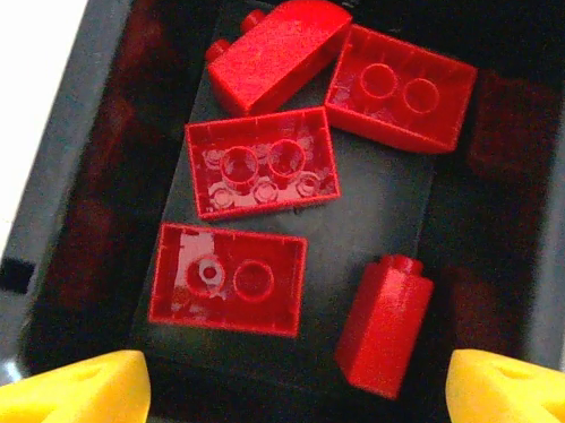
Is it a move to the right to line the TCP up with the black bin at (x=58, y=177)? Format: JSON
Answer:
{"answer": false}
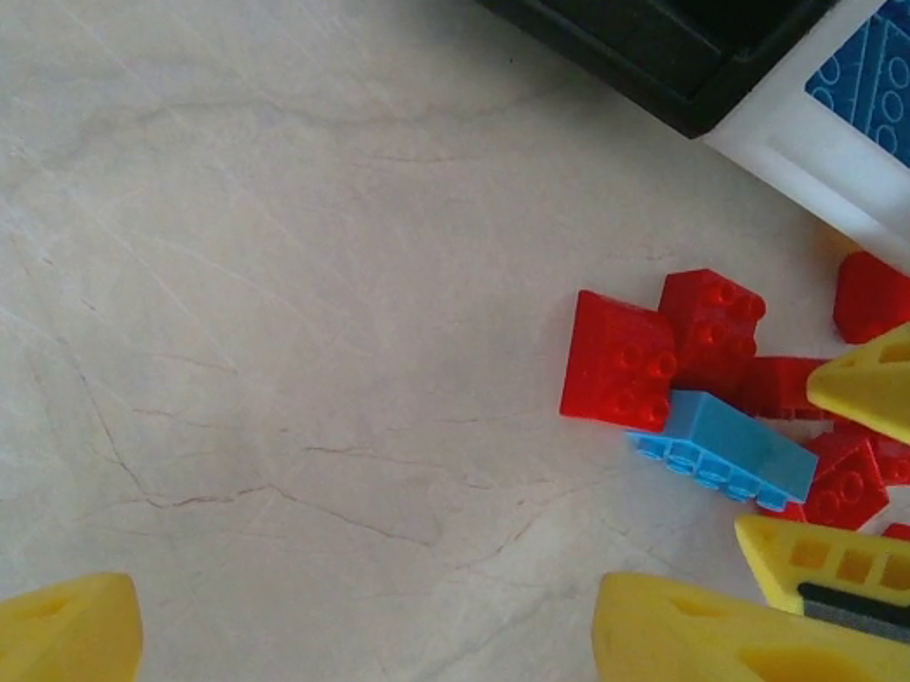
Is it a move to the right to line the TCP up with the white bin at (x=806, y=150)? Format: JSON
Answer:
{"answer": true}
